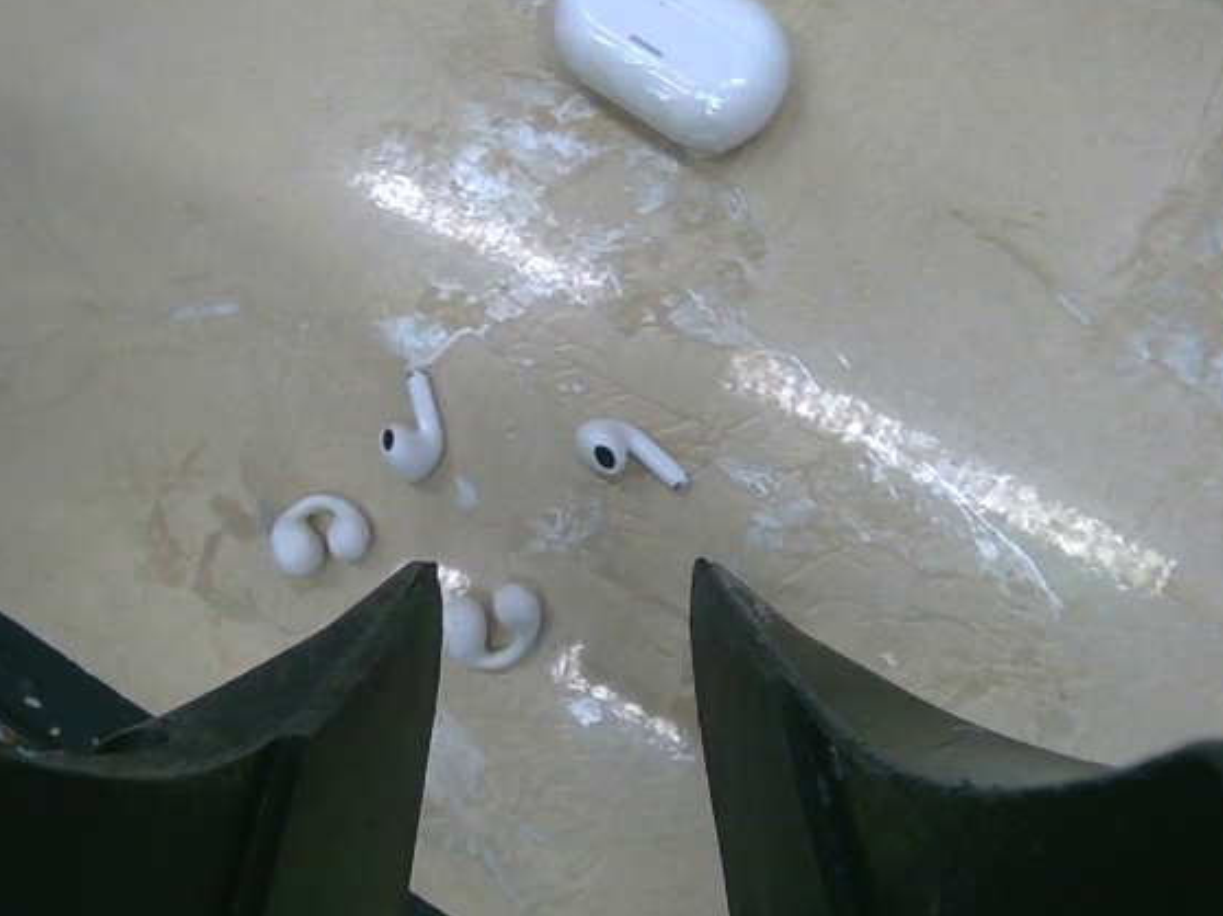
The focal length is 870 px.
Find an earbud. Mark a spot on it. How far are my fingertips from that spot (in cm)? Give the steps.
Where the fingertips would meet: pixel (563, 581), depth ≈ 14.9 cm
Earbud: pixel (299, 551), depth ≈ 24.3 cm
Ahead = object depth - fingertip depth = 24.3 - 14.9 = 9.4 cm
Right of the fingertips ≈ -7.5 cm
Down from the fingertips ≈ 0.3 cm
Total distance = √(ahead² + right² + down²) = √(9.4² + (-7.5)² + 0.3²) = 12.0 cm
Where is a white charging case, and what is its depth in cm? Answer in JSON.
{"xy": [658, 36], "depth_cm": 21.7}
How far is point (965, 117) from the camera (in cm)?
22.5
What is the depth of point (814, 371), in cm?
23.0
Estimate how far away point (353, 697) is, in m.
0.088
